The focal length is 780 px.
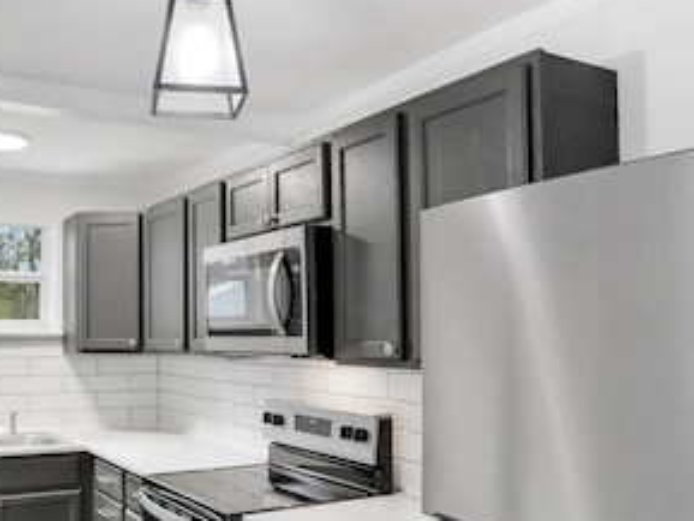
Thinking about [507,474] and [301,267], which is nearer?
[507,474]

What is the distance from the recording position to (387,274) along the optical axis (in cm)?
238

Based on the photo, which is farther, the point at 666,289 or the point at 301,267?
the point at 301,267

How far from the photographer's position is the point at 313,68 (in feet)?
9.34

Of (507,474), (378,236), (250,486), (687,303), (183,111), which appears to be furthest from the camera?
(250,486)

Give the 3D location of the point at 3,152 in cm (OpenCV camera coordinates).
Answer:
(-175, -55, 385)

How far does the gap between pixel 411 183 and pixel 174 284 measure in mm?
1782

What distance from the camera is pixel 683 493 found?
1075mm

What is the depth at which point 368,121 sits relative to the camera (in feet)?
8.22

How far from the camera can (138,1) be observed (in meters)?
2.24

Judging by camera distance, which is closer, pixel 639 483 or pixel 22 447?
pixel 639 483

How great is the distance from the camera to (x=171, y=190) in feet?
15.9

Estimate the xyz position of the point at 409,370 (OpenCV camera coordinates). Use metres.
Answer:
(0.21, 0.40, 2.79)

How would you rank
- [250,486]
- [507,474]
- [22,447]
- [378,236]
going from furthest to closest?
[22,447] > [250,486] > [378,236] > [507,474]

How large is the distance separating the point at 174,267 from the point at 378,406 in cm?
136

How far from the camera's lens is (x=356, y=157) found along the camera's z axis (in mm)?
2560

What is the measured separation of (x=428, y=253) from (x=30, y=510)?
9.60ft

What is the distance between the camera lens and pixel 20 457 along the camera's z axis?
3599mm

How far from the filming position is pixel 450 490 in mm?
1454

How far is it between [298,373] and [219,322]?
0.50 meters

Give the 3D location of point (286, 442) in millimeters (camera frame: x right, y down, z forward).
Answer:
(-248, 745, 3111)

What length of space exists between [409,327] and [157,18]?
119cm

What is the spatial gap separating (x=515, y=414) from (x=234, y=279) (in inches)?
72.6
